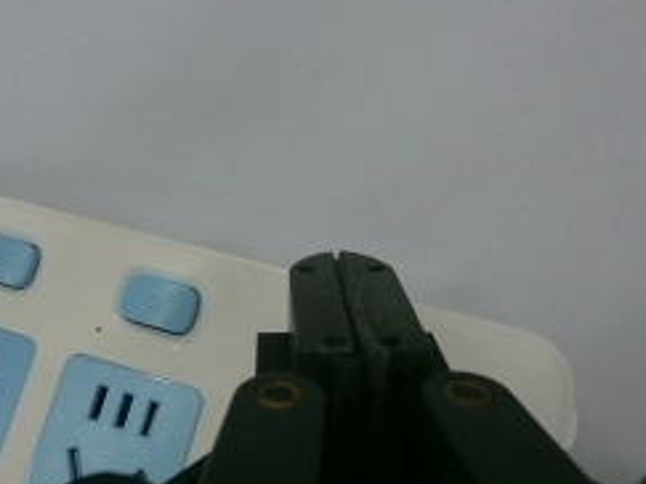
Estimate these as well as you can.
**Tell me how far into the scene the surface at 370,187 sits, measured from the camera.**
Its depth is about 17.1 cm.

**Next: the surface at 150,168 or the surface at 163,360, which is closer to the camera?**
It looks like the surface at 163,360 is nearer.

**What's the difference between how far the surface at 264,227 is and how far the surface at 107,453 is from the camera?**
Roughly 4.5 cm farther from the camera.

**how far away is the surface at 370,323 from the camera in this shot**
8.3 cm, roughly.

